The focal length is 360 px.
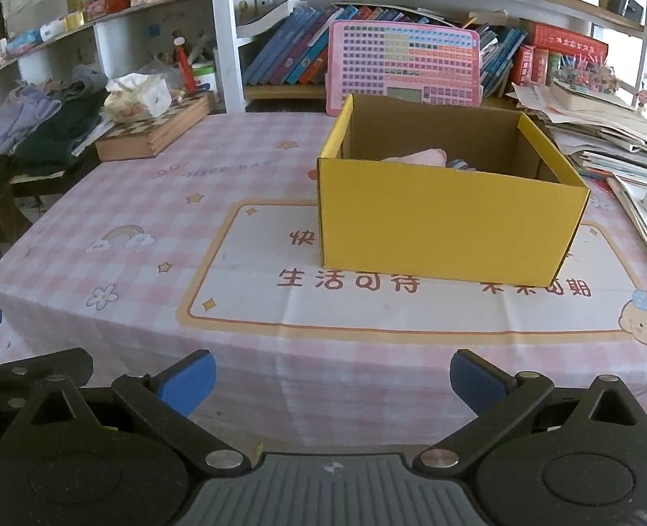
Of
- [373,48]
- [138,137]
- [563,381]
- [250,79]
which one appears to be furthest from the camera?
[250,79]

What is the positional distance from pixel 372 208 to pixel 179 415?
0.857 ft

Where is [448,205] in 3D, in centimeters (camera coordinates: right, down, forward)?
(10.4, -4.8, 29.1)

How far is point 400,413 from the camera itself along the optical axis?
30.1 cm

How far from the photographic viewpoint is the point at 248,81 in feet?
2.63

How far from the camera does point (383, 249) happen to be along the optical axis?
335 mm

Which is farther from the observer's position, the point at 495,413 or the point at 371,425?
the point at 371,425

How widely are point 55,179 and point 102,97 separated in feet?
0.76

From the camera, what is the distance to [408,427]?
30.8 cm

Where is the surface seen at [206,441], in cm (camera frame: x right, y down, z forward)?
(-2.2, 3.4, 6.0)

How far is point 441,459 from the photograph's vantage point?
55 mm

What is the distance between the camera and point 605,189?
0.50 m

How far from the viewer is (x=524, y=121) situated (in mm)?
396

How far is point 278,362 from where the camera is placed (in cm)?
29.4

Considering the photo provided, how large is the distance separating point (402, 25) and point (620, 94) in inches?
22.18

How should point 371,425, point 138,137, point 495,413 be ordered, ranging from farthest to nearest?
point 138,137 > point 371,425 > point 495,413

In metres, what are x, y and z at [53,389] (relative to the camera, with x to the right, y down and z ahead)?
(-0.065, 0.030, 0.066)

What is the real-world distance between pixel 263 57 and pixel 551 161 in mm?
692

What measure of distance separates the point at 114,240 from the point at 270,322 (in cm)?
26.0

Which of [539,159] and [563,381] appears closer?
[563,381]

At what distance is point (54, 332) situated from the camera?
1.150 feet

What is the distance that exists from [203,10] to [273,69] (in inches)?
15.30

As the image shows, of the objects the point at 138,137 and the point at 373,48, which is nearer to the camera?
the point at 138,137
